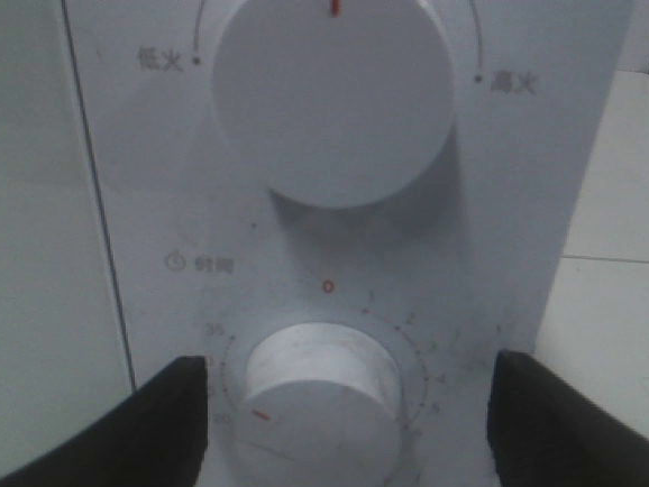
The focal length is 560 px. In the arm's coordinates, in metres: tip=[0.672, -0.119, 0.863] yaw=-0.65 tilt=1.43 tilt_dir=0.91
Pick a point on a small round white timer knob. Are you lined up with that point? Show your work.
Small round white timer knob: at (320, 398)
Where the gripper would land, going straight down: (349, 394)
Offset right in the picture ≈ -0.006 m
Offset up in the picture ≈ -0.006 m
Picture right, in the arm's axes = (cos(yaw), sin(yaw)) = (cos(-0.65), sin(-0.65)) = (0.796, -0.605)
Picture up, in the arm's axes = (-sin(yaw), cos(yaw)) = (0.605, 0.796)
Move = offset right × picture right + offset up × picture up = -0.006 × (0.796, -0.605) + (-0.006) × (0.605, 0.796) = (-0.008, -0.001) m
Target = tip + move = (0.672, -0.119) + (-0.008, -0.001) = (0.664, -0.120) m
Length of the move = √((-0.008)² + (-0.001)²) = 0.008 m
Lined up (within 0.02 m)? 0.008 < 0.02, so yes
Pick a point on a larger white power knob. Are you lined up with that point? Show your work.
Larger white power knob: at (331, 95)
Where the gripper would land, going straight down: (349, 394)
Offset right in the picture ≈ -0.010 m
Offset up in the picture ≈ -0.006 m (as if seen from straight overhead; perspective puts the point's pixel above the landing spot)
Picture right, in the arm's axes = (cos(yaw), sin(yaw)) = (cos(-0.65), sin(-0.65)) = (0.796, -0.605)
Picture up, in the arm's axes = (-sin(yaw), cos(yaw)) = (0.605, 0.796)
Move = offset right × picture right + offset up × picture up = -0.010 × (0.796, -0.605) + (-0.006) × (0.605, 0.796) = (-0.012, 0.001) m
Target = tip + move = (0.672, -0.119) + (-0.012, 0.001) = (0.660, -0.118) m
Length of the move = √((-0.012)² + 0.001²) = 0.012 m
Lined up (within 0.02 m)? 0.012 < 0.02, so yes
